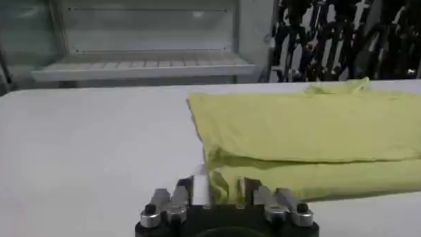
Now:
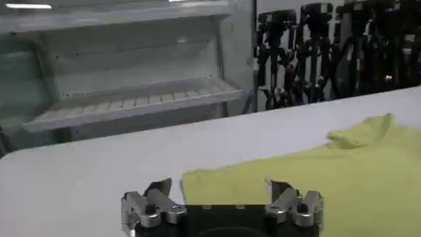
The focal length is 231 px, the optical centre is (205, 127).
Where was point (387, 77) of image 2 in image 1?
[409, 71]
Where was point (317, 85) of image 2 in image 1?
[333, 72]
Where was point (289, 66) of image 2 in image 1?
[307, 46]
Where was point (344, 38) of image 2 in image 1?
[370, 25]
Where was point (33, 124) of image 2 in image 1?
[41, 73]
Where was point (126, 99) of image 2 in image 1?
[136, 61]
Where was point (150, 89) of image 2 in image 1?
[161, 54]
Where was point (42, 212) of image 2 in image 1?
[41, 143]
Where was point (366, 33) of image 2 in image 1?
[395, 22]
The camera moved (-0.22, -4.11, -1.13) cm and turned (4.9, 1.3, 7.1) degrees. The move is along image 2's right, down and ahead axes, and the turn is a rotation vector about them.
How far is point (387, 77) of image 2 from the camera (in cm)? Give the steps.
In image 1: (409, 71)
Lens distortion: small
Without the rotation = (409, 71) rotated by (-4.9, -1.3, -7.1) degrees = (389, 69)
Parallax in y = 69 − 77 = -8 px, too small to triangulate
Depth ≈ 122.9 cm
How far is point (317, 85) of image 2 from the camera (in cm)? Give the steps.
In image 1: (333, 72)
Lens distortion: small
Without the rotation = (333, 72) rotated by (-4.9, -1.3, -7.1) degrees = (318, 78)
Parallax in y = 78 − 85 = -7 px, too small to triangulate
Depth ≈ 137.1 cm
